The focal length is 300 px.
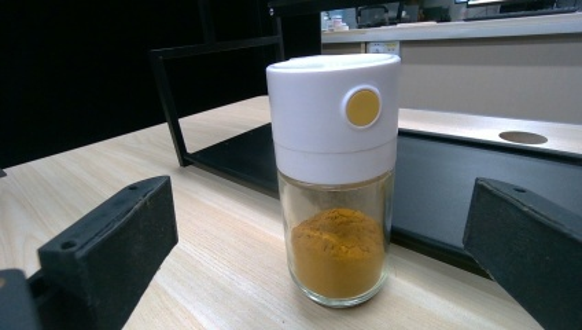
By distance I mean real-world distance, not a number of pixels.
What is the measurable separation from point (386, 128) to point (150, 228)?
107mm

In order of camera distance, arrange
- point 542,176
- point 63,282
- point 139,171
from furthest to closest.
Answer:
point 139,171, point 542,176, point 63,282

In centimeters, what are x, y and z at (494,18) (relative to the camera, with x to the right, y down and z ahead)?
(100.7, -72.1, 146.0)

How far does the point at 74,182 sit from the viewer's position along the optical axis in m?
0.374

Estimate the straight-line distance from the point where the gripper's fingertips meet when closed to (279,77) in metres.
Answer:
0.053

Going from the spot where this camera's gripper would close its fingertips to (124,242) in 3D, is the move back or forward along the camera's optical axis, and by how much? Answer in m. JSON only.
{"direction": "back", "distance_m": 0.043}

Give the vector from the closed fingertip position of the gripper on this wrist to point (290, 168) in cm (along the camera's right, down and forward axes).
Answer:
(-0.9, -0.5, 4.0)

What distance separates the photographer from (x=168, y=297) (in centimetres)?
19.4

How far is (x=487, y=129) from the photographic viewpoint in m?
0.429

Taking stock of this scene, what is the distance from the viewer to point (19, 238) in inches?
10.68

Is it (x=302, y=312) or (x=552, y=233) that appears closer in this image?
(x=552, y=233)

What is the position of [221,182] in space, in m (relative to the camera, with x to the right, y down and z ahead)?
(-0.079, 0.020, 0.341)

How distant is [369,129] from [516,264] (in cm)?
7.6

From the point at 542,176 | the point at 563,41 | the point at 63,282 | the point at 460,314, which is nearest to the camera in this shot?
the point at 63,282

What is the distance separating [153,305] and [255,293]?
66 mm

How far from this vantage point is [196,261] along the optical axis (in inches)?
8.72

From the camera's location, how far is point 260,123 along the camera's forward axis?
1.788ft

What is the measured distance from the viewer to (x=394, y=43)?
162.6cm

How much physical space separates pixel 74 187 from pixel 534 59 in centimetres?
166.3

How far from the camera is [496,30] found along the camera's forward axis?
1301 millimetres

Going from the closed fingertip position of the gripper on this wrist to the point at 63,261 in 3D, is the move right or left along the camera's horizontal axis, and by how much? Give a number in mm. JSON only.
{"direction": "left", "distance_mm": 52}

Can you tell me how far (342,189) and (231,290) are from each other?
0.106m

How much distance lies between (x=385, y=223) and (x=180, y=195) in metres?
0.229

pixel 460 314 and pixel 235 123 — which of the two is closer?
pixel 460 314

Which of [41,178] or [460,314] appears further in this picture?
[41,178]

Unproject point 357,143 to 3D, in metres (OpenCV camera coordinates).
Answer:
(0.031, -0.010, 0.138)

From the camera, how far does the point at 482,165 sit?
322 mm
